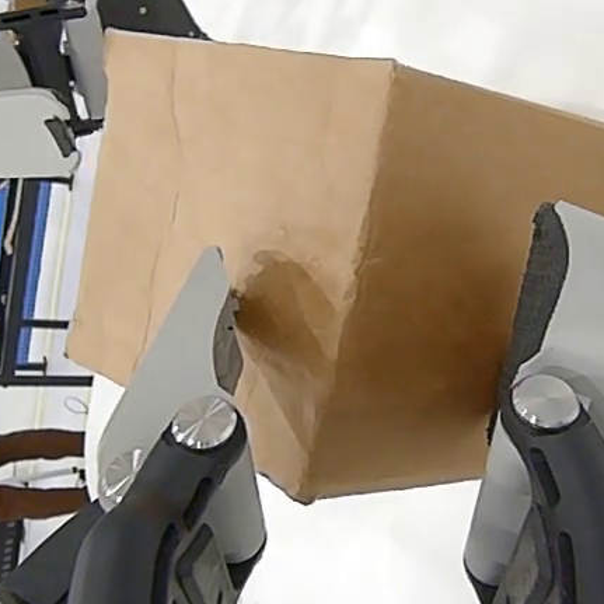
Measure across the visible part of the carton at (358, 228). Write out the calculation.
True span ≈ 7.5 cm
Edges: (283, 488), (406, 66)
Apparent span = √((406 − 283)² + (488 − 66)²) = 440 px
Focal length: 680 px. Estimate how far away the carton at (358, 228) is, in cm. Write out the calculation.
Distance = focal length × true span / apparent span = 680 × 7.5 / 440 = 11.6 cm
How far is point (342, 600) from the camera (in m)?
0.260
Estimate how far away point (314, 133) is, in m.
0.115
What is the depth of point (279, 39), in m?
0.369
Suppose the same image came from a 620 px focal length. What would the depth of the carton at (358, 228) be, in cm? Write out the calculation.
Distance = focal length × true span / apparent span = 620 × 7.5 / 440 = 10.6 cm
